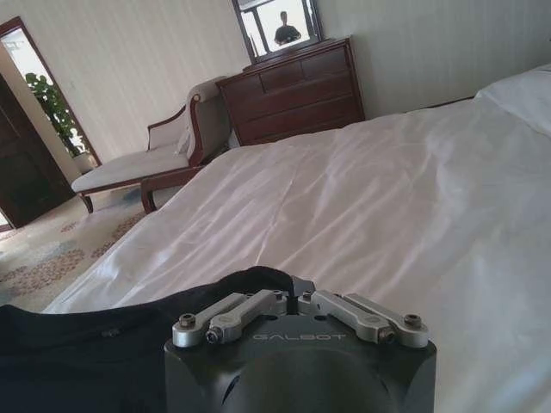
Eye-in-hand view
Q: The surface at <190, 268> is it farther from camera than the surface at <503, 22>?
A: No.
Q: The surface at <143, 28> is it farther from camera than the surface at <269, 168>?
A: Yes.
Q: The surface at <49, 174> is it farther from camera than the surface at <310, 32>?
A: Yes.
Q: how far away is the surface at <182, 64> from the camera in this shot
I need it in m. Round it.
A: Along the camera's viewing axis, the surface at <182, 64> is 3.4 m out.
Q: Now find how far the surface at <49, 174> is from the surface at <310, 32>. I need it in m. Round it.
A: The vector from the surface at <310, 32> to the surface at <49, 174> has a length of 3.9 m.
